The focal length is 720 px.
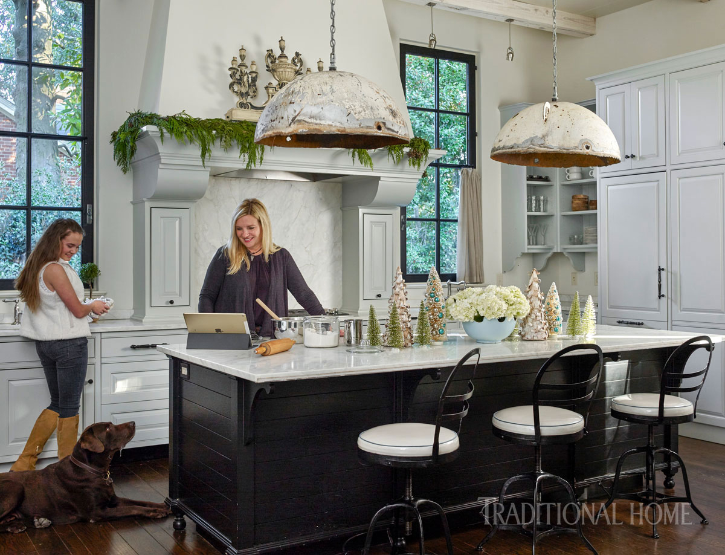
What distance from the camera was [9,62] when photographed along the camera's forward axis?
5.00 m

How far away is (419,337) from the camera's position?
3.55 metres

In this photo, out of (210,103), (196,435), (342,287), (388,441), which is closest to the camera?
(388,441)

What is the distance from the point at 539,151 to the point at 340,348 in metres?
1.36

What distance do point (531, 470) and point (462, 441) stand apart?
51 centimetres

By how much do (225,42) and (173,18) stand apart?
1.27 feet

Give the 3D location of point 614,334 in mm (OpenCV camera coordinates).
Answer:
(1487, 337, 4238)

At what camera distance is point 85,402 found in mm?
4598

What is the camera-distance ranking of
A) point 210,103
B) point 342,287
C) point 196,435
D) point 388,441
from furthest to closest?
point 342,287
point 210,103
point 196,435
point 388,441

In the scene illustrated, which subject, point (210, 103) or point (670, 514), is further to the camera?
point (210, 103)

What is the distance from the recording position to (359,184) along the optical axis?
227 inches

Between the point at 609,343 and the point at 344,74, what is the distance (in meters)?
2.05

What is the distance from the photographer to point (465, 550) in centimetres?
326

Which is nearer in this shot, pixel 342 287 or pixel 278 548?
pixel 278 548

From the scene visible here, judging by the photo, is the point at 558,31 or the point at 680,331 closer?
the point at 680,331

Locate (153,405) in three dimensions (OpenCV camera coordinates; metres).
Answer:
(-1.40, 0.86, 4.80)

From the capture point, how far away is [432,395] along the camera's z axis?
3.38m

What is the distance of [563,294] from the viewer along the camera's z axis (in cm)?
711

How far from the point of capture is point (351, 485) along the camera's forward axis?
3172 millimetres

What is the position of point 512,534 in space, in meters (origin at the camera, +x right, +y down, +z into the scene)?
(0.72, 1.25, 3.47)

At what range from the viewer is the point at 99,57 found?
516 cm

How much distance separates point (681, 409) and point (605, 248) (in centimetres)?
258

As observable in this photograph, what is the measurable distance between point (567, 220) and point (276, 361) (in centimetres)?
459
